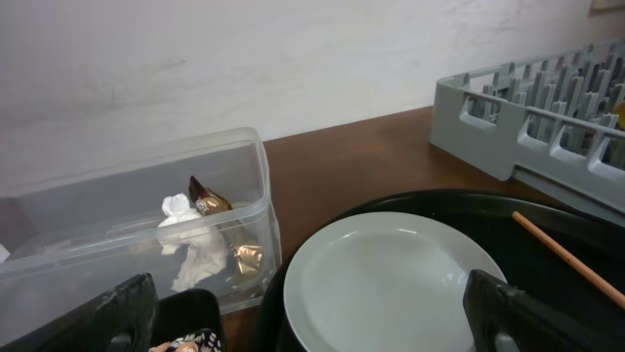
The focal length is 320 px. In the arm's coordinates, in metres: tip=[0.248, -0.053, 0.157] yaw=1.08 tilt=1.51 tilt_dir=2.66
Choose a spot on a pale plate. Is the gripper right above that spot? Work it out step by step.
Pale plate: at (381, 268)
Spot straight below the gripper: below the image
Gap right in the image ≈ 0.049 m
Gap up in the image ≈ 0.160 m
Image right, in the arm's axes = (cos(yaw), sin(yaw)) = (cos(1.08), sin(1.08)) = (0.471, 0.882)
Image up, in the arm's axes = (-sin(yaw), cos(yaw)) = (-0.882, 0.471)
Move = gap right × image right + gap up × image up = 0.049 × (0.471, 0.882) + 0.160 × (-0.882, 0.471) = (-0.118, 0.119) m
Target = tip + move = (0.248, -0.053) + (-0.118, 0.119) = (0.130, 0.066) m
Length of the move = √((-0.118)² + 0.119²) = 0.168 m
Lined up (within 0.02 m)? 0.168 ≥ 0.02, so no
